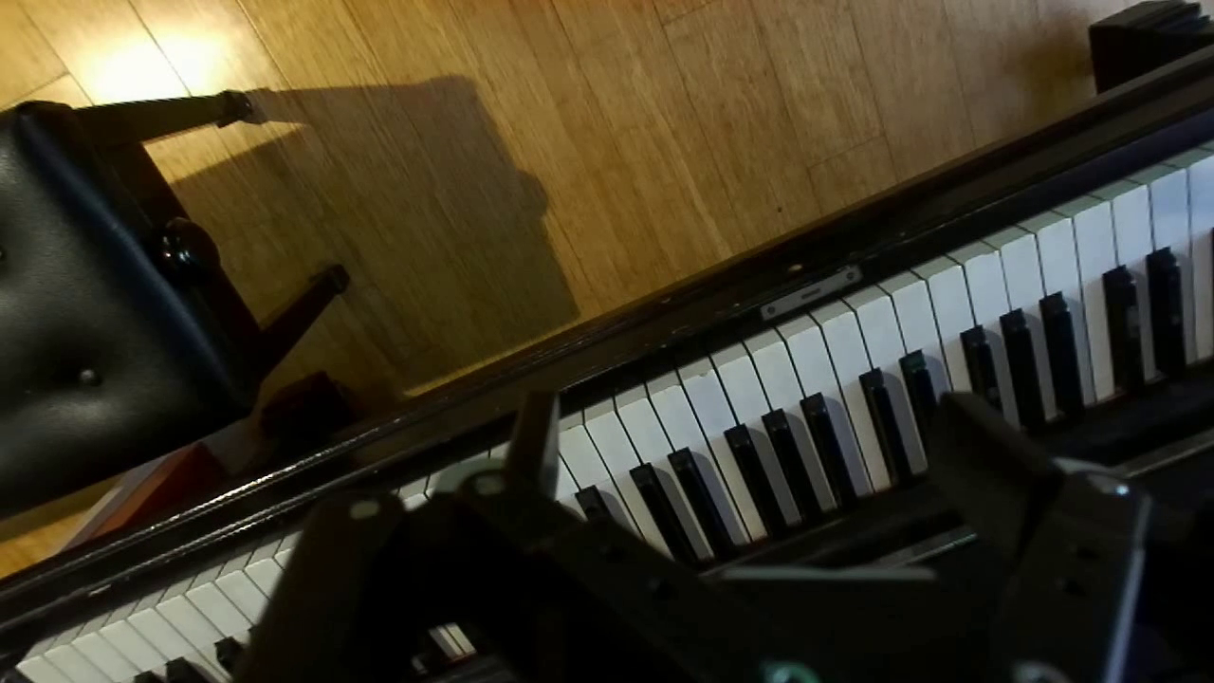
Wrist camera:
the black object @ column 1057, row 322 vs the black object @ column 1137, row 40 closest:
The black object @ column 1057, row 322
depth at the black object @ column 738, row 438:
46.9 centimetres
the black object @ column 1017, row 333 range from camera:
45.2 centimetres
